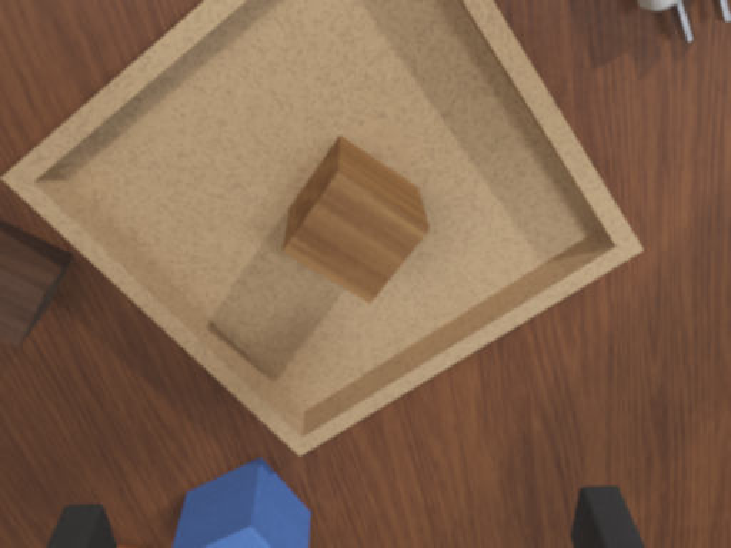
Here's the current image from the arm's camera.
the cube at [26, 280] offset left or right of the fingertips: left 11.4 cm
the tray at [253, 147] horizontal side vs hand: left
the tray at [253, 147] offset from the fingertips along pointing direction: 14.3 cm
Aim at pixel [344, 544] image vertical direction: down
tip-to-block at [354, 221] offset: right 0.3 cm, then up 1.6 cm, then forward 10.4 cm
